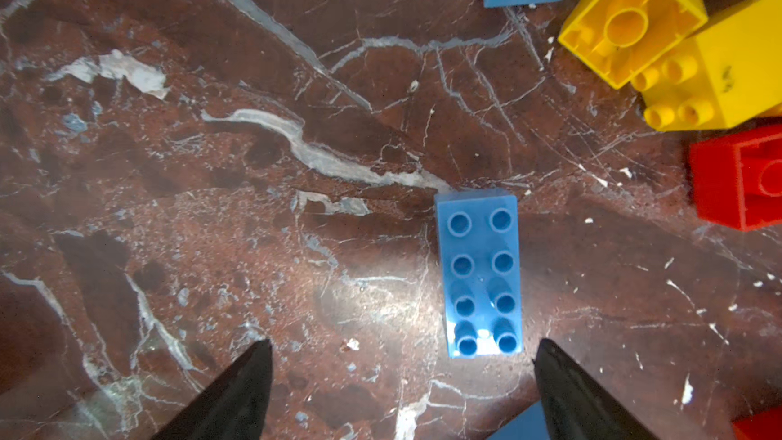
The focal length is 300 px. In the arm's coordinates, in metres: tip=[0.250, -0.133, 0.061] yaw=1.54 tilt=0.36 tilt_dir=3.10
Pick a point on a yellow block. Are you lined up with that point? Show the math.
Yellow block: pixel (638, 10)
Spot straight below the gripper: (400, 286)
Error right in the image ≈ 0.083 m
Error up in the image ≈ 0.105 m
Image right, in the arm's axes = (cos(yaw), sin(yaw)) = (cos(1.54), sin(1.54)) = (0.031, 1.000)
Image up, in the arm's axes = (-sin(yaw), cos(yaw)) = (-1.000, 0.031)
Move = error right × image right + error up × image up = 0.083 × (0.031, 1.000) + 0.105 × (-1.000, 0.031) = (-0.102, 0.086) m
Target = tip + move = (0.250, -0.133) + (-0.102, 0.086) = (0.148, -0.047) m
Distance to move = √((-0.102)² + 0.086²) = 0.133 m
Lined up (within 0.02 m)? 0.133 ≥ 0.02, so no
